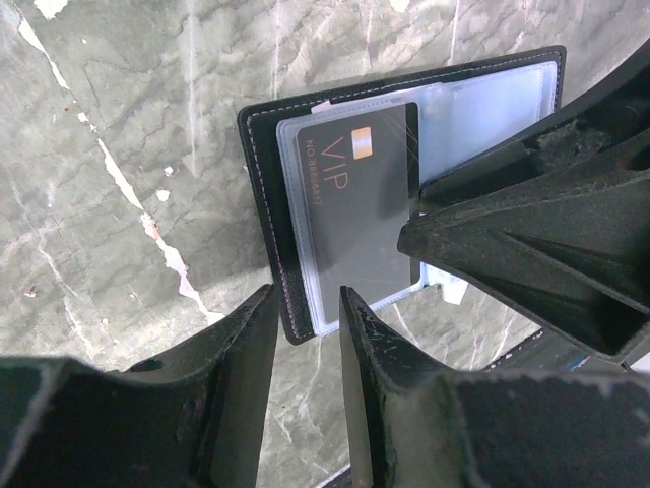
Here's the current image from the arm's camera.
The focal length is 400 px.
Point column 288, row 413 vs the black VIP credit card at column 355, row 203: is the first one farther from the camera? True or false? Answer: True.
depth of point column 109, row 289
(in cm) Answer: 14
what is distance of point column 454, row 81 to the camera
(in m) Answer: 0.16
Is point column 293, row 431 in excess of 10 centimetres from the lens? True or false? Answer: True.
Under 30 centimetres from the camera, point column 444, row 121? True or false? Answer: True.
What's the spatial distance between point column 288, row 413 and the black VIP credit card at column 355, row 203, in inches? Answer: 5
